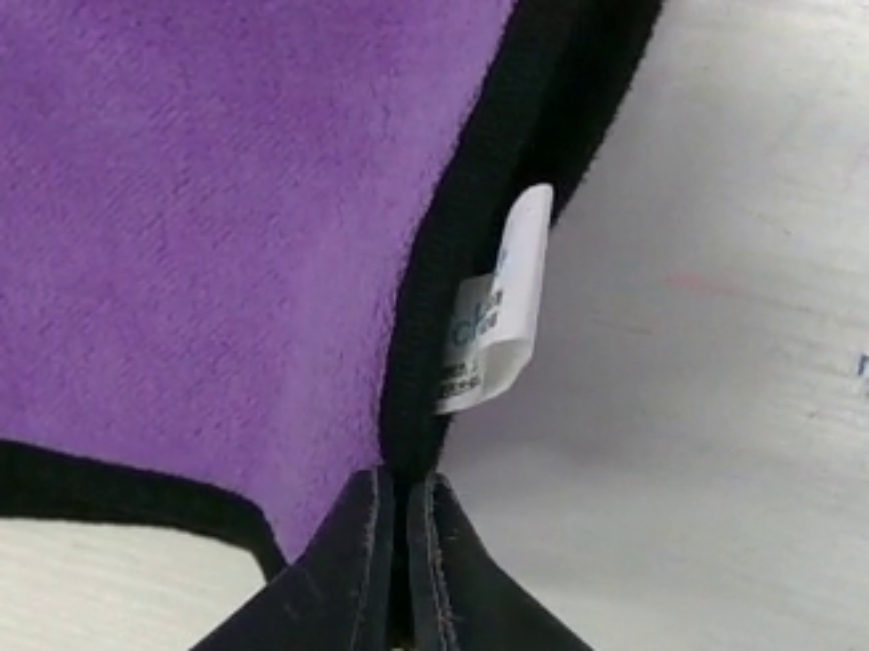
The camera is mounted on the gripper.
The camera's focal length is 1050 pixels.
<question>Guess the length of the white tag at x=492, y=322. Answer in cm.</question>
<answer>3.0 cm</answer>
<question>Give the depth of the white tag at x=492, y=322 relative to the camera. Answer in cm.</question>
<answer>15.5 cm</answer>
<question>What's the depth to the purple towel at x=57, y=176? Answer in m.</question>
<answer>0.218 m</answer>
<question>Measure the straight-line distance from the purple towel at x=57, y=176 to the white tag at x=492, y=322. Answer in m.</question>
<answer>0.112 m</answer>
